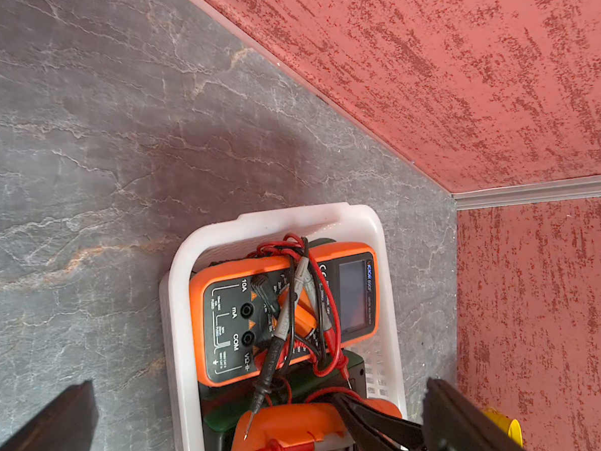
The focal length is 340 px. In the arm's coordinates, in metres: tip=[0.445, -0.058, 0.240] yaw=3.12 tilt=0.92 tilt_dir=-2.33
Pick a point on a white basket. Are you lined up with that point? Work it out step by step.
White basket: at (299, 215)
Going straight down, the gripper lands at: (63, 316)
Error right in the picture ≈ 0.149 m
Error up in the picture ≈ 0.074 m
Picture right, in the arm's axes = (cos(yaw), sin(yaw)) = (cos(3.12), sin(3.12)) = (-1.000, 0.022)
Picture up, in the arm's axes = (-sin(yaw), cos(yaw)) = (-0.022, -1.000)
Move = error right * picture right + error up * picture up = 0.149 * (-1.000, 0.022) + 0.074 * (-0.022, -1.000) = (-0.151, -0.071) m
Target = tip + move = (0.445, -0.058) + (-0.151, -0.071) = (0.294, -0.129) m
Distance to move = sqrt((-0.151)^2 + (-0.071)^2) = 0.167 m
Lined up (within 0.02 m)? 0.167 >= 0.02, so no
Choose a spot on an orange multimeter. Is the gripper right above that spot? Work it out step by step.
Orange multimeter: at (279, 434)
Going straight down, the gripper lands at: (63, 316)
Error right in the picture ≈ 0.103 m
Error up in the picture ≈ -0.068 m
Picture right, in the arm's axes = (cos(yaw), sin(yaw)) = (cos(3.12), sin(3.12)) = (-1.000, 0.022)
Picture up, in the arm's axes = (-sin(yaw), cos(yaw)) = (-0.022, -1.000)
Move = error right * picture right + error up * picture up = 0.103 * (-1.000, 0.022) + (-0.068) * (-0.022, -1.000) = (-0.102, 0.070) m
Target = tip + move = (0.445, -0.058) + (-0.102, 0.070) = (0.343, 0.012) m
Distance to move = sqrt((-0.102)^2 + 0.070^2) = 0.124 m
Lined up (within 0.02 m)? 0.124 >= 0.02, so no
